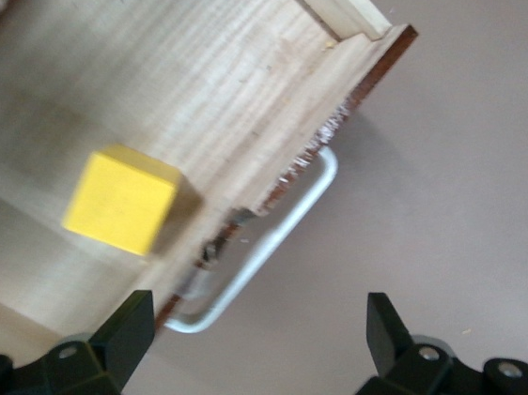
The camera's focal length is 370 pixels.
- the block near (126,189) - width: 5 cm
